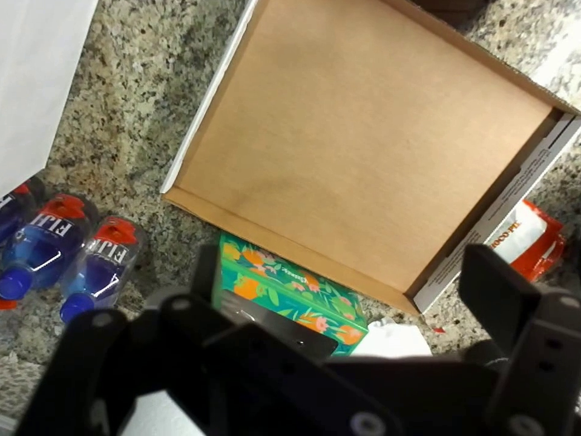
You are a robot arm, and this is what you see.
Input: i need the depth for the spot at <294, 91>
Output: 53.7 cm
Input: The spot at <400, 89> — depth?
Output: 54.6 cm
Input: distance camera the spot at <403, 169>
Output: 59.1 cm
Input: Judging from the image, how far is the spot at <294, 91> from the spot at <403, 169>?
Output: 17.6 cm
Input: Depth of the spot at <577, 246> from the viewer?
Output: 65.9 cm
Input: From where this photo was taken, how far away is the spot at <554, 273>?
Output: 68.1 cm
